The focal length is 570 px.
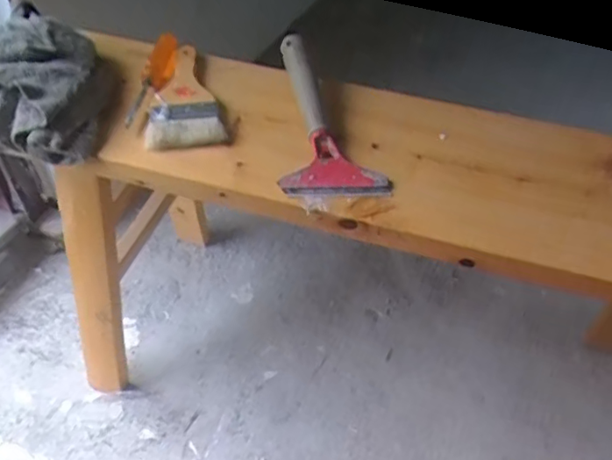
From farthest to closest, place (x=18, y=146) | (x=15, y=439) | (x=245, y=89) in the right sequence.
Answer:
(x=15, y=439), (x=245, y=89), (x=18, y=146)

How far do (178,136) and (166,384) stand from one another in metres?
0.436

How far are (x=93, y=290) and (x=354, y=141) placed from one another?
37.1 centimetres

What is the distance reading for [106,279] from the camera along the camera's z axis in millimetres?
682

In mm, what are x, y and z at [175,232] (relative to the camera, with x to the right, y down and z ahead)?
(-228, 4, 995)

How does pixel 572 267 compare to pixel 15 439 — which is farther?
pixel 15 439

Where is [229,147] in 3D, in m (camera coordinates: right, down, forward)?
(-0.076, -0.082, 0.564)

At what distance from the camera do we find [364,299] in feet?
3.193

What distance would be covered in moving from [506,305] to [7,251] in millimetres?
833

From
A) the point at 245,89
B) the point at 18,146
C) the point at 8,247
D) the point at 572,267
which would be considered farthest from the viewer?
the point at 8,247

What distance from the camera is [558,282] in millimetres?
484

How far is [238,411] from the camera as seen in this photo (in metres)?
0.823

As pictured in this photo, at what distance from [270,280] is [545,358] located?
46.7cm

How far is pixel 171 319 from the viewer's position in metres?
0.925

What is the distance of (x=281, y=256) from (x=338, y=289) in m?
0.120

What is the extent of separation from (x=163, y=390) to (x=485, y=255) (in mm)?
544

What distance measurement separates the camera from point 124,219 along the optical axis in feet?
2.713

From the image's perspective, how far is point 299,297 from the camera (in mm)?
958

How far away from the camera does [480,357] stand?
35.57 inches

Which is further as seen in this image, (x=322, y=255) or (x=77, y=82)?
(x=322, y=255)

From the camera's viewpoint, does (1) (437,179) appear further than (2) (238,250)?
No

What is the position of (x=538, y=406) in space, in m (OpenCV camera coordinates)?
(0.345, 0.260, 0.841)

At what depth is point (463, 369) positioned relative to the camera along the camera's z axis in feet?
2.924
